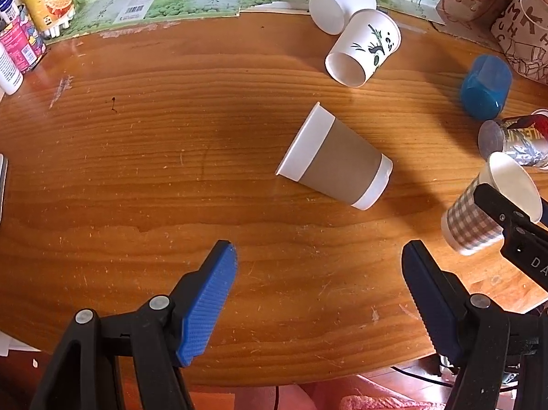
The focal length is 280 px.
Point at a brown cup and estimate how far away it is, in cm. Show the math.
Location: (339, 163)
Edges: (295, 137), (383, 189)
Size in pixels = √((383 - 295)² + (189 - 137)²) = 102 px
Real size ≈ 8.2 cm
Depth = focal length × real size / size in pixels = 280 × 8.2 / 102 = 22.5 cm
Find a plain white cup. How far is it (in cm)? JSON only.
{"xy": [341, 7], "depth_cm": 32.0}
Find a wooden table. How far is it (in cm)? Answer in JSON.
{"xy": [155, 140], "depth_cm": 25.5}
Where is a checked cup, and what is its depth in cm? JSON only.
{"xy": [477, 219], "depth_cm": 20.5}
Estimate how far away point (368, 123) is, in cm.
31.1
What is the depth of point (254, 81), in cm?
30.7
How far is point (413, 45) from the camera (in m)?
0.398
